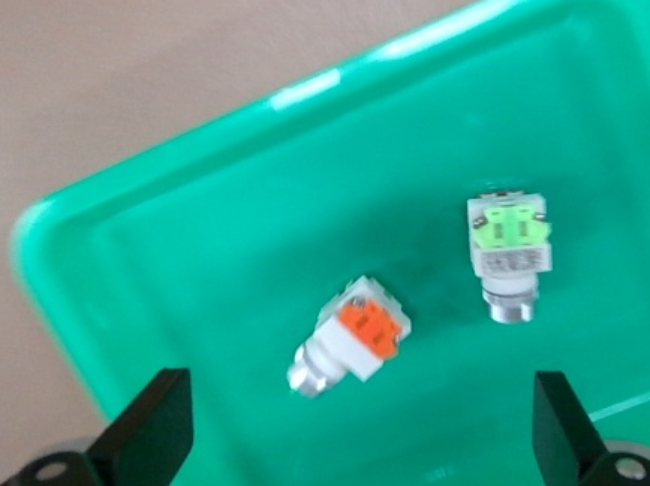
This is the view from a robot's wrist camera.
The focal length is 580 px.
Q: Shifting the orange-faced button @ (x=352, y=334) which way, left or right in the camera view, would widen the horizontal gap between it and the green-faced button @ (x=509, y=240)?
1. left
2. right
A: 1.
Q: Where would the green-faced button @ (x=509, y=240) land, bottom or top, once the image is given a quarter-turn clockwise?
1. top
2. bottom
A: 2.
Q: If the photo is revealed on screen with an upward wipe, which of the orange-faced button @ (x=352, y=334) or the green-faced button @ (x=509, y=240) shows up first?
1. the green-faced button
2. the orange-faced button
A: 2.
